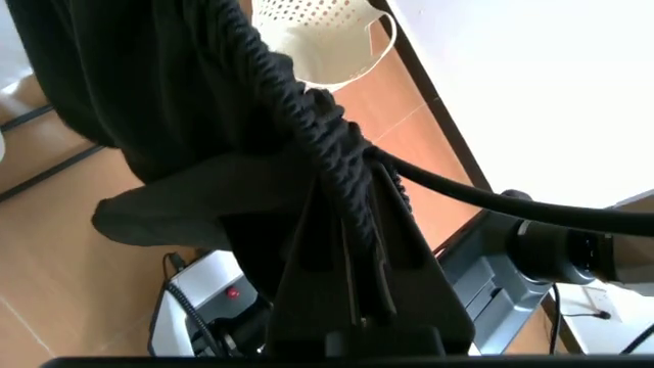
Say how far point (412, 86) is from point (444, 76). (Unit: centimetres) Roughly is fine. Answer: Around 16cm.
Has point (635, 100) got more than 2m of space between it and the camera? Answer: No.
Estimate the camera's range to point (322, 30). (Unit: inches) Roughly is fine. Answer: Around 50in.
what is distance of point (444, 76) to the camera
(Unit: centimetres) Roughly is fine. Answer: Around 147cm.
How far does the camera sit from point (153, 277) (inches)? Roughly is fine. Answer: Around 41in.
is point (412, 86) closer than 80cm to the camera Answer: No.
